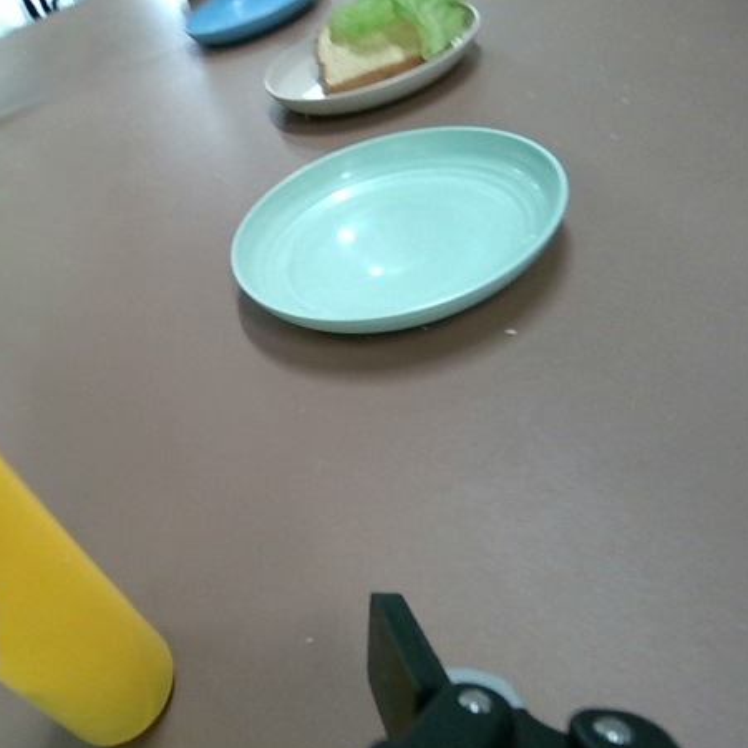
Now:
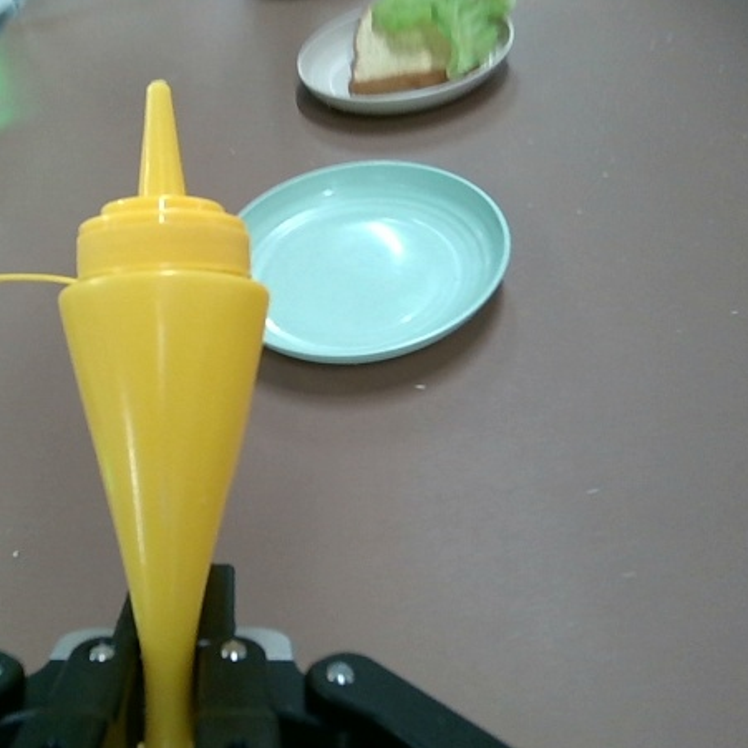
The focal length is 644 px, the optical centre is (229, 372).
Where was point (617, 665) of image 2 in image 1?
out of view
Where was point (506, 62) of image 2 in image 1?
[475, 41]
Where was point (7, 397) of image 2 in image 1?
[20, 456]
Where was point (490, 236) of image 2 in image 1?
[534, 174]
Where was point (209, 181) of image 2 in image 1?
[199, 205]
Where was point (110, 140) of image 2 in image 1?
[84, 196]
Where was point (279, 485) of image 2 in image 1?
[379, 471]
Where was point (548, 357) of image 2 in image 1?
[646, 269]
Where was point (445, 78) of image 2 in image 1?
[422, 61]
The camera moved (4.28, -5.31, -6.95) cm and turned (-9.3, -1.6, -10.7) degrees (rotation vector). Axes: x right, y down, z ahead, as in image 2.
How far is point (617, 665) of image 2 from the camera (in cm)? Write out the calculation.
In image 1: out of view, so can't triangulate
Estimated depth ≈ 26.8 cm
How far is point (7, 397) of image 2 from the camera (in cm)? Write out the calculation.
In image 1: (20, 456)
Lens distortion: small
Corrected for the turn = (20, 456) rotated by (9.3, 1.6, 10.7) degrees = (38, 313)
Shift in y = 313 - 397 = -84 px
Pixels from centre = 313 - 372 = -59 px
Depth = (focal length · move down - pixels from centre · move ahead) / shift = (644 · (-5.31) - (-59) · (-6.95)) / (-84) = (-3419.64 - 410.05) / (-84) = -3829.69 / (-84) = 45.6 cm
